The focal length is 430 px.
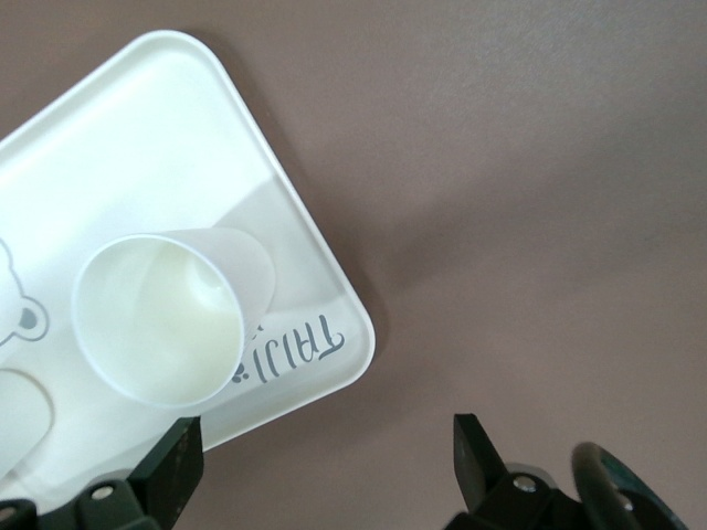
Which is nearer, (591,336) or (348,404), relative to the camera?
(591,336)

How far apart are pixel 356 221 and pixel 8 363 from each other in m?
0.261

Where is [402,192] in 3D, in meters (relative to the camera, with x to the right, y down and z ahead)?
(0.026, -0.041, 0.238)

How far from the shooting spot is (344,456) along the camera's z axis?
28.4 centimetres

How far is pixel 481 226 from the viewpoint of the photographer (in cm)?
23.8

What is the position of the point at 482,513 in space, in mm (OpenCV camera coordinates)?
(27, 53, 91)

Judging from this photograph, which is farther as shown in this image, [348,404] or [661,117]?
[348,404]

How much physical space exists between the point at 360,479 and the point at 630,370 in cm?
18.3

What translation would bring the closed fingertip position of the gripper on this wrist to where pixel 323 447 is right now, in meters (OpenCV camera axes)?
(-0.011, 0.061, 0.120)

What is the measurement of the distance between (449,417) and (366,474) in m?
0.070

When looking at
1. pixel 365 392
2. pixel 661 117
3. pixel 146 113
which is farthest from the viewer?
pixel 365 392

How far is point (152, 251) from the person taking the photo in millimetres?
218

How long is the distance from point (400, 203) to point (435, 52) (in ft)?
0.261

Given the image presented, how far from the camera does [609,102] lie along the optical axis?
21.6cm

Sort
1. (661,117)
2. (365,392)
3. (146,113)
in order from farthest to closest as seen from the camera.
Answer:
(365,392)
(146,113)
(661,117)

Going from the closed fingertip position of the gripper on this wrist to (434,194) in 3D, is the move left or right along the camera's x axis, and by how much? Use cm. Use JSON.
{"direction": "right", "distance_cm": 5.4}

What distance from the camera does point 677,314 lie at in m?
0.238

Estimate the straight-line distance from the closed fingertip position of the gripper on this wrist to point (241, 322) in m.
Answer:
0.056

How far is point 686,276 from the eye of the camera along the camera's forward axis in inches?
9.16

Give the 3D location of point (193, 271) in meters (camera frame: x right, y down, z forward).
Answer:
(-0.096, 0.003, 0.254)

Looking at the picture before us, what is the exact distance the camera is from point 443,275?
247mm

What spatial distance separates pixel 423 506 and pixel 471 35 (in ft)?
0.947

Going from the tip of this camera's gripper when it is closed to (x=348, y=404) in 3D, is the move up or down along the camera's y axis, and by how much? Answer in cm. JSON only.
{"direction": "down", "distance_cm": 2.9}

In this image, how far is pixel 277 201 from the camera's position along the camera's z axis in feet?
0.800

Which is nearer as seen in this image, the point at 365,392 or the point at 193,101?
the point at 193,101

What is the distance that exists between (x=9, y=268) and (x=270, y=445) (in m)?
0.204

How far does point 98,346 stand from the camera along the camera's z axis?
0.188 meters
